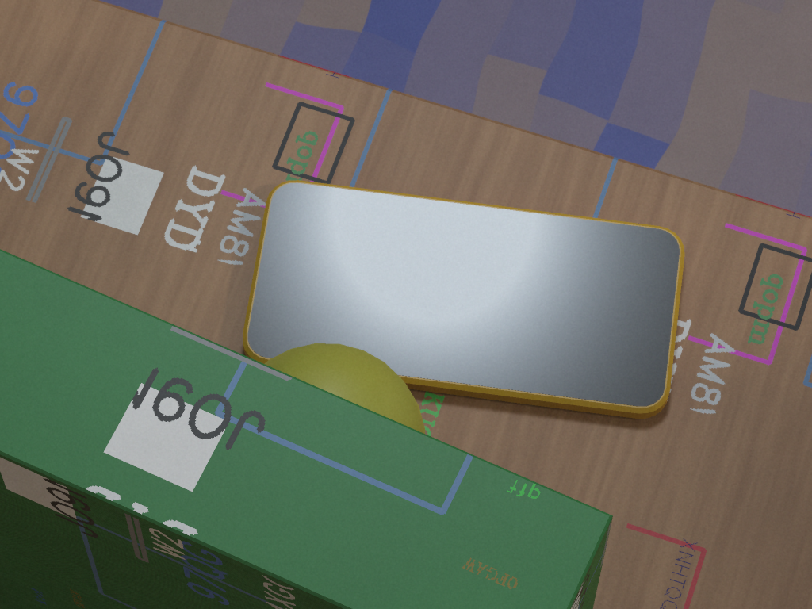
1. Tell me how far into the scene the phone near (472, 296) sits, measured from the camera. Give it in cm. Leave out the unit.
99.6
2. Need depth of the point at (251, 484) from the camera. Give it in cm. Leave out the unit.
78.6
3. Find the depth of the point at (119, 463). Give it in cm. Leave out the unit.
78.8
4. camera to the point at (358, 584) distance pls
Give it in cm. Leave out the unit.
77.4
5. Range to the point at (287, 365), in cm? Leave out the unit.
93.2
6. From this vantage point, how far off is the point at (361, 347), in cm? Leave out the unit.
98.8
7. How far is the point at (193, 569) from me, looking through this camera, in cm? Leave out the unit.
80.5
